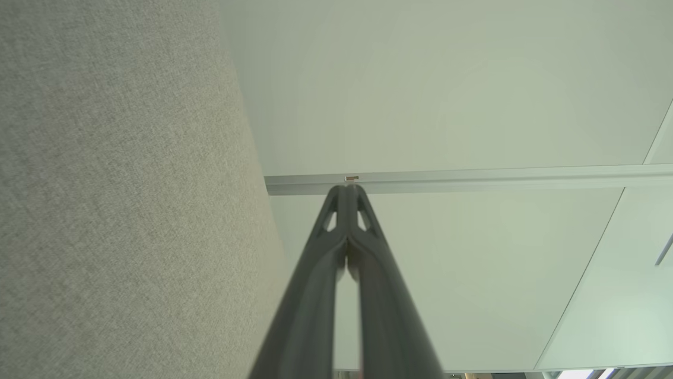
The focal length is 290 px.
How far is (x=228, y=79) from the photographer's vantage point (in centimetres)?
33.2

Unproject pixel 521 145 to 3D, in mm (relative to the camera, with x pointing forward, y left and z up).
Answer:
(679, -442, 106)

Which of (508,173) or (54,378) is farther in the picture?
(508,173)

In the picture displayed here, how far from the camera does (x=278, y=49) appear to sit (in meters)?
0.61

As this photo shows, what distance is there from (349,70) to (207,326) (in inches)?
21.79

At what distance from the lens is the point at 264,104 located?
684 mm

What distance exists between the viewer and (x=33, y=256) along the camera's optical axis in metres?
0.13

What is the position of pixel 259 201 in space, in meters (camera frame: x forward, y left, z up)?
(0.422, 0.111, -0.017)

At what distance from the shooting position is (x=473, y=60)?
59.9cm

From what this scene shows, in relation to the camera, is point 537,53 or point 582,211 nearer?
point 537,53

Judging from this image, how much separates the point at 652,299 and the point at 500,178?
0.73 metres

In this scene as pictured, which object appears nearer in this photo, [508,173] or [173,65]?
[173,65]

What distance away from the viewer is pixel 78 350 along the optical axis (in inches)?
5.94

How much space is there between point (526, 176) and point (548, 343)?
0.75 metres

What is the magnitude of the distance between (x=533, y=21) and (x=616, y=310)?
992mm

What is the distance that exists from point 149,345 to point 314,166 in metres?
0.60

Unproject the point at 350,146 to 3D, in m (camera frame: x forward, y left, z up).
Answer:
(0.732, -0.036, 0.111)

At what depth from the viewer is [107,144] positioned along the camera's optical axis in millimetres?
169

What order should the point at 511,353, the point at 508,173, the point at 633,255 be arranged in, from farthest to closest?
the point at 511,353 > the point at 633,255 > the point at 508,173

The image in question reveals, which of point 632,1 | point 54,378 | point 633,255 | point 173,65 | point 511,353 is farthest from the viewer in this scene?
point 511,353

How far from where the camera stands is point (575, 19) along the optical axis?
0.52m

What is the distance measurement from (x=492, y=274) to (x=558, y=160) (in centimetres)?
39.8

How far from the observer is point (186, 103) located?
24.7 cm
